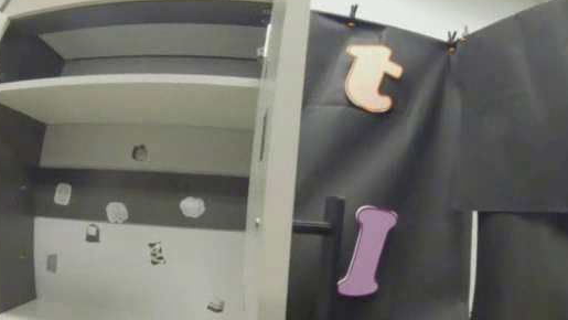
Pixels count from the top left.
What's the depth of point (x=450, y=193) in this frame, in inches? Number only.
39.7
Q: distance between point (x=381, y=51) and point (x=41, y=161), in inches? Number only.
40.4
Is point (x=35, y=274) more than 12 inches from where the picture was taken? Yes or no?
Yes
